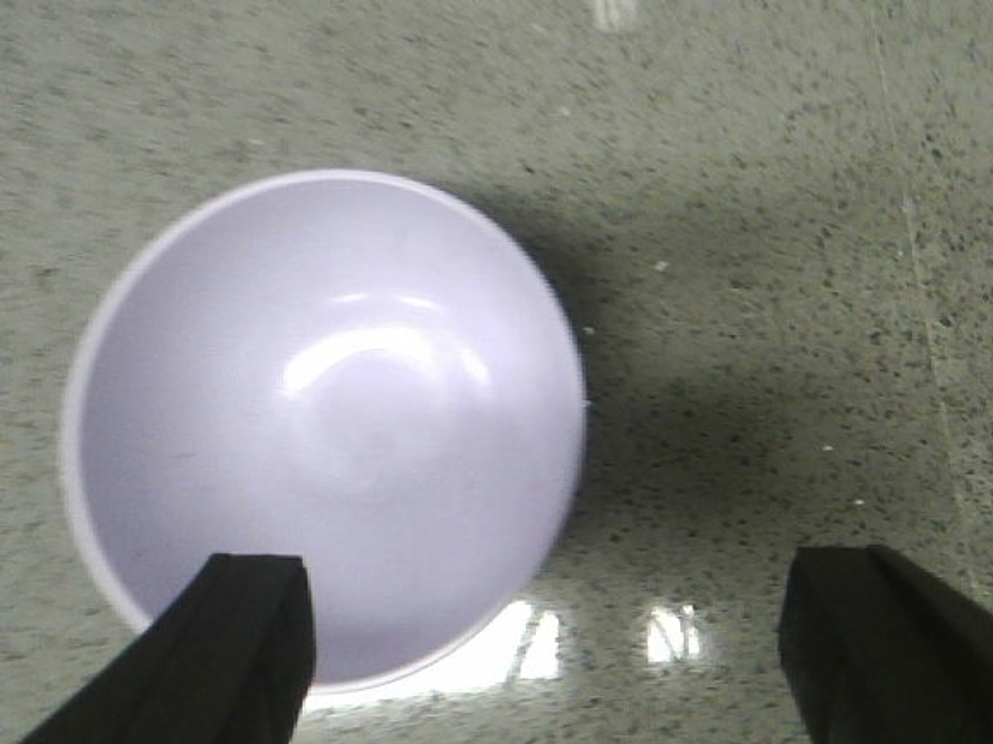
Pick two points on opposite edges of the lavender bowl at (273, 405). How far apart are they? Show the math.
Real size ~ 13.4 cm
Opposite edges: (84, 333), (565, 517)
Size in the image = sqrt((565 - 84)**2 + (517 - 333)**2) = 515 px
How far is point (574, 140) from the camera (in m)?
0.280
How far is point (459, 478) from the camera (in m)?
0.258
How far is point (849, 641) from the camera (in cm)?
9.0
